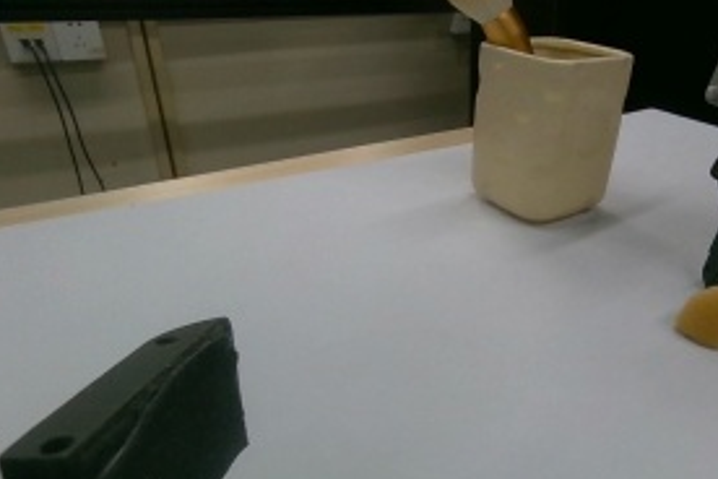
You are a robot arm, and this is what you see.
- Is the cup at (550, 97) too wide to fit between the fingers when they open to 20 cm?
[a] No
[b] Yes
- a
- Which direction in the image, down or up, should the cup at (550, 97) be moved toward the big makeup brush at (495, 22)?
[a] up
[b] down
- a
